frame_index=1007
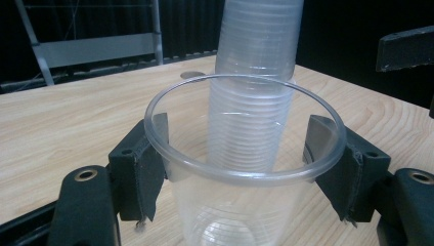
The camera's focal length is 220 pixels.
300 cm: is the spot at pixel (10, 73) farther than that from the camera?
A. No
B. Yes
A.

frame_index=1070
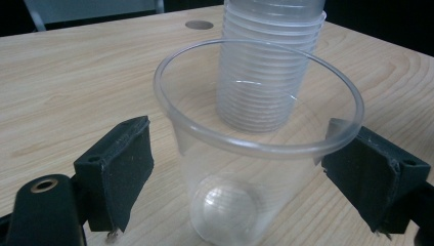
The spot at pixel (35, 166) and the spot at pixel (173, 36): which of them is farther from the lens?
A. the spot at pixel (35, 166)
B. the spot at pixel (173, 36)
B.

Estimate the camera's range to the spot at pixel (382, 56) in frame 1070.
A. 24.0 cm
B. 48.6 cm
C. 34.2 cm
C.

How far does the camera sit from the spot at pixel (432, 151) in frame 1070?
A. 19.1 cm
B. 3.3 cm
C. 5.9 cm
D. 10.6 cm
A.

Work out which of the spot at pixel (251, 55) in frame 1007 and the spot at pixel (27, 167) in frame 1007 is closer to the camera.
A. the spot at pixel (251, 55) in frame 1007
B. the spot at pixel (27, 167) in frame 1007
A.

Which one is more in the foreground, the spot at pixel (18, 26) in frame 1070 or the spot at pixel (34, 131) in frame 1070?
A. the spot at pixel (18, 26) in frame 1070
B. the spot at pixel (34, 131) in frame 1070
B.

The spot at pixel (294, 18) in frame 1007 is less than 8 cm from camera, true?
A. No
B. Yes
A.

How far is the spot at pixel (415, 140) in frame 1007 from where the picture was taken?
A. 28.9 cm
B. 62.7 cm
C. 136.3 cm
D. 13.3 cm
A.

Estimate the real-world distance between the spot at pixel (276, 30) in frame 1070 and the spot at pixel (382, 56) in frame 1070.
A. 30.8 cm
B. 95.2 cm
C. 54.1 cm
A.

